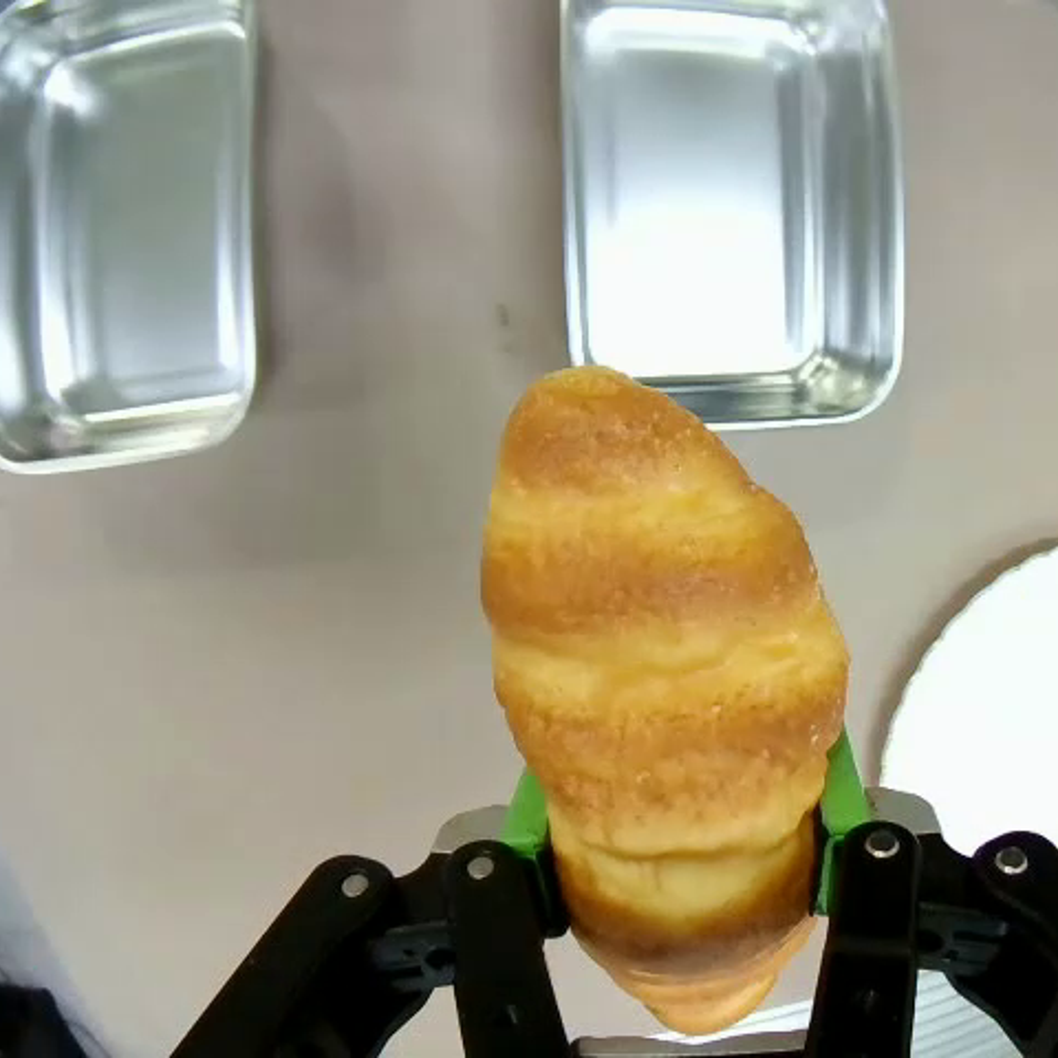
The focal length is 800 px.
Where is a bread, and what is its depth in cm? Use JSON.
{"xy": [673, 660], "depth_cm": 10.4}
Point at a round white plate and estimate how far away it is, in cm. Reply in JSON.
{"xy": [1032, 710], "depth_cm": 42.2}
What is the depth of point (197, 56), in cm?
24.8
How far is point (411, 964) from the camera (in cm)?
10.0
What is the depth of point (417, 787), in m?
0.365
